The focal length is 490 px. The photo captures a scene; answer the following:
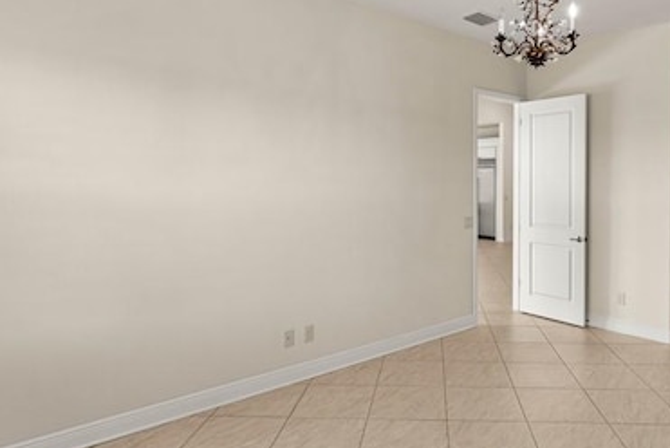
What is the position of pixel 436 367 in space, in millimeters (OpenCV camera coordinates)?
(815, 1114, 3868)

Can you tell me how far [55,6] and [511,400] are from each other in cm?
354

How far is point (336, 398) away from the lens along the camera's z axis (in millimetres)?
3455

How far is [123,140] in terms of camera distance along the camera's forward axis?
9.84 ft

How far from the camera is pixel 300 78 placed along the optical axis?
356cm

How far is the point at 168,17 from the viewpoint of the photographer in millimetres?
3067

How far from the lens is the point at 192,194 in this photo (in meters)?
3.22

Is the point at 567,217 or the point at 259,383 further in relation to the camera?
the point at 567,217

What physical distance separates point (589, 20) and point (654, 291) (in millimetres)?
2503

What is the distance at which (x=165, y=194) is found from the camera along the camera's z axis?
3143 mm

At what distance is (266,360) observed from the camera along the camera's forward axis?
361 cm

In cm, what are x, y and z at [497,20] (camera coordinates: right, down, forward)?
(142, -177, 397)

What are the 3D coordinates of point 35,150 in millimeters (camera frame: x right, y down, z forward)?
(-1491, -391, 2782)

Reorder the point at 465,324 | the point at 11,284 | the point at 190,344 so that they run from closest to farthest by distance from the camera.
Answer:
the point at 11,284, the point at 190,344, the point at 465,324

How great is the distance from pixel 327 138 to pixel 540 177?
2.45m

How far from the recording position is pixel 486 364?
12.7 feet

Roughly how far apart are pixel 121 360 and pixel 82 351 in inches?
8.4

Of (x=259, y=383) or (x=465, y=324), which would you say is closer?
(x=259, y=383)

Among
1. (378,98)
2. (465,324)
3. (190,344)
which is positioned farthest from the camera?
(465,324)

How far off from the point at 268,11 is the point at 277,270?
1791mm

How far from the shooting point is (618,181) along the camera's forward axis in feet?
14.0

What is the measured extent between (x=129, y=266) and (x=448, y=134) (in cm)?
280

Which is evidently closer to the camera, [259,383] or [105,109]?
[105,109]
